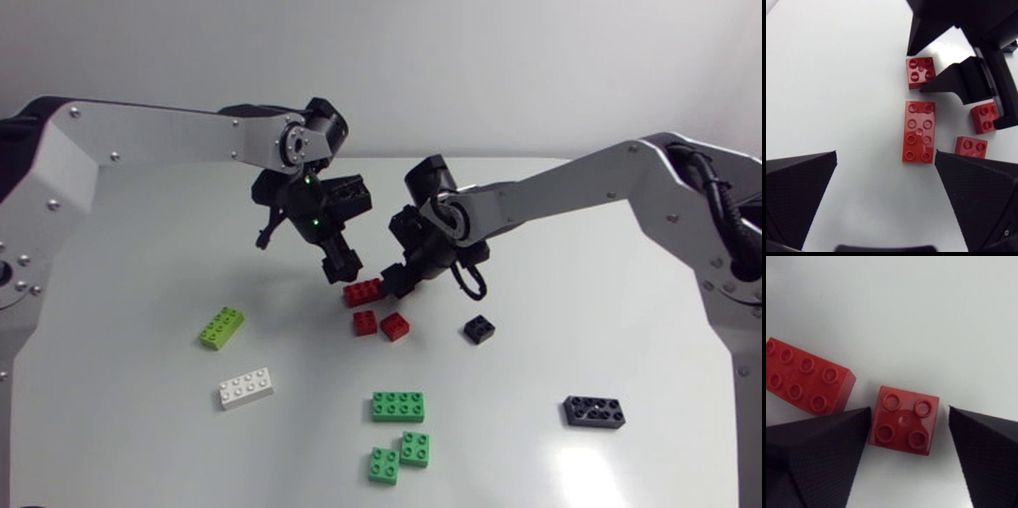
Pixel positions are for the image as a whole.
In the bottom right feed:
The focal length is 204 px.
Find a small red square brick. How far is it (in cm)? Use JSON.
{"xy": [905, 419], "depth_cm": 10.2}
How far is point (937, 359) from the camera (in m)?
0.13
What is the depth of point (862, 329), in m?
0.13
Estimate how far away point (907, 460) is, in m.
0.11
